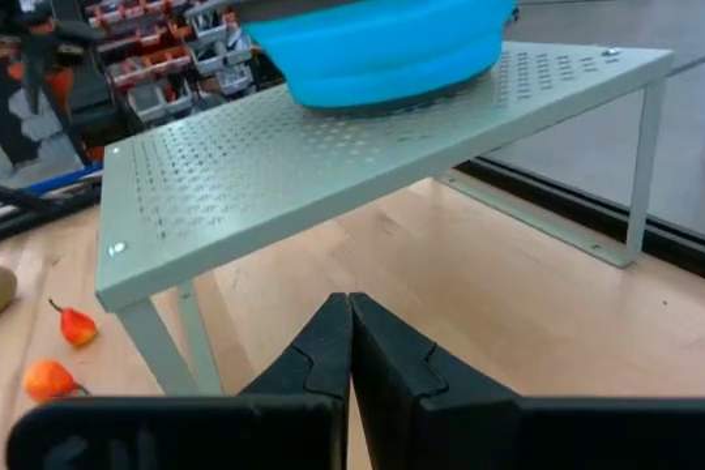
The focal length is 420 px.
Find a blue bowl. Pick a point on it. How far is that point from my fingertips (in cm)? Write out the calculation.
Where the fingertips would meet: pixel (345, 309), depth ≈ 10.9 cm
Blue bowl: pixel (368, 52), depth ≈ 22.0 cm
Forward = object depth - fingertip depth = 22.0 - 10.9 = 11.1 cm
Right of the fingertips ≈ 2.3 cm
Down from the fingertips ≈ -11.5 cm
Total distance = √(forward² + right² + down²) = √(11.1² + 2.3² + (-11.5)²) = 16.1 cm
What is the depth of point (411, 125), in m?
0.231
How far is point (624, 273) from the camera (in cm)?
30.4
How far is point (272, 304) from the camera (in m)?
0.371
